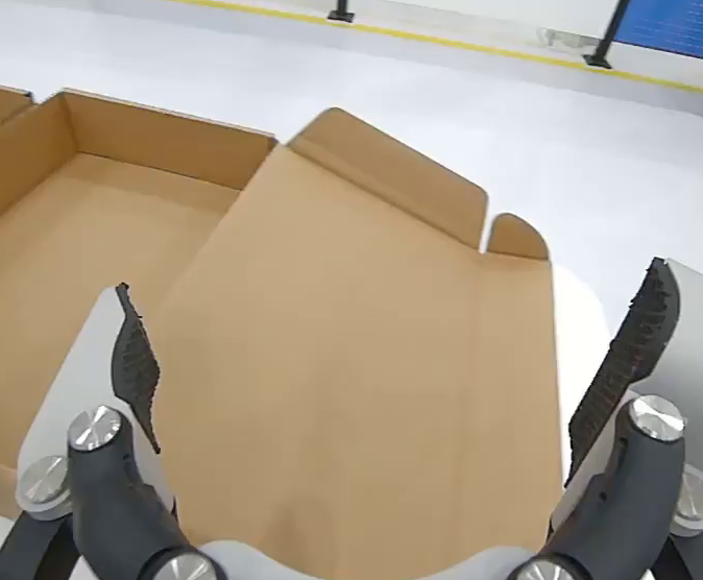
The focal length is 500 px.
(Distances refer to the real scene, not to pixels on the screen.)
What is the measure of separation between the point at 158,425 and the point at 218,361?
0.163 ft

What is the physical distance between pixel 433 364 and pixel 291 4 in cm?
283.6

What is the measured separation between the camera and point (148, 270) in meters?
0.421

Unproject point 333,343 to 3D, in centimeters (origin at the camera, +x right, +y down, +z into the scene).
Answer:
(-1.5, 3.7, 35.6)

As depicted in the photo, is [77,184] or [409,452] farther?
[77,184]

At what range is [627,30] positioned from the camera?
243.0 centimetres

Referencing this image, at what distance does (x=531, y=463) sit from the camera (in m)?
0.336

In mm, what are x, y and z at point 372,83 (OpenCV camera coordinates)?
(73, -888, 2107)

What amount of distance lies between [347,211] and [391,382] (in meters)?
0.163

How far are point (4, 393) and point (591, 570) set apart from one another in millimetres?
373

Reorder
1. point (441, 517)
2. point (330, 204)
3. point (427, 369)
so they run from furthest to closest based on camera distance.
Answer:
point (330, 204) > point (427, 369) > point (441, 517)

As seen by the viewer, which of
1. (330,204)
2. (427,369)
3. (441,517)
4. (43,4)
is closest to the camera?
(441,517)

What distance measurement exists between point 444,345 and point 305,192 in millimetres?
176

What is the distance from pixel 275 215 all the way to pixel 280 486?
0.206 metres

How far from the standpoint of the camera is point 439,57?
239.5 centimetres

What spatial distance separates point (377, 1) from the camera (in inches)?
102.06

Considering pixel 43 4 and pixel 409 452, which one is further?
pixel 43 4

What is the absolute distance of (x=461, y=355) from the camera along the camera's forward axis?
386 mm

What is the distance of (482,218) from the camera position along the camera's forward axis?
1.493ft

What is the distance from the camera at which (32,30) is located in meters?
2.112

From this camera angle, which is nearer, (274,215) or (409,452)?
(409,452)

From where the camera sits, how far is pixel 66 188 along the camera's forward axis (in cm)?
47.2

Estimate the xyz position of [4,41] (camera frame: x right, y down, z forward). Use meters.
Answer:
(-1.423, -1.010, 2.032)
